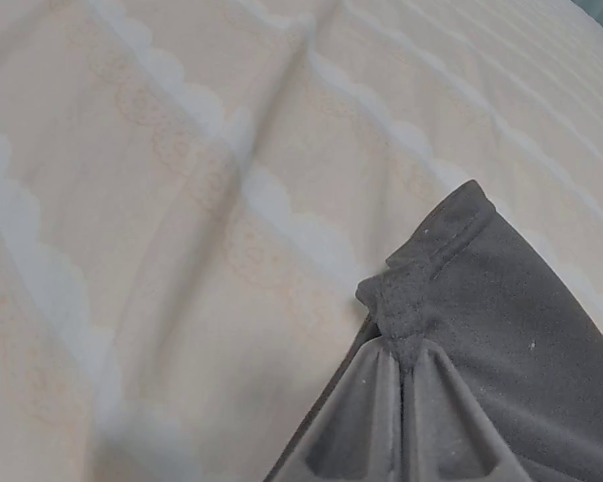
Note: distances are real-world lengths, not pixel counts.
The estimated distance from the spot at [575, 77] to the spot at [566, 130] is 16.3 cm.
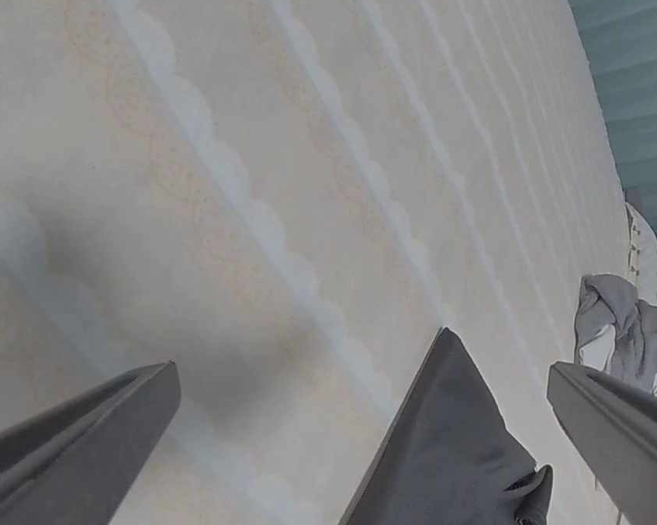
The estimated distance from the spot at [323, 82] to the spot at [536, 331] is 36.1 cm.
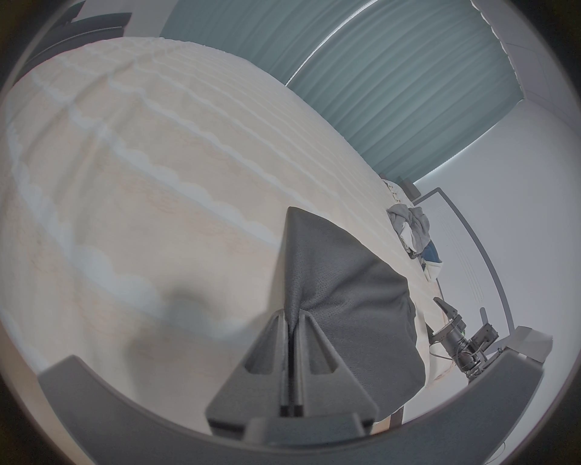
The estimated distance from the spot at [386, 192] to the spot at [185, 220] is 113.4 cm.
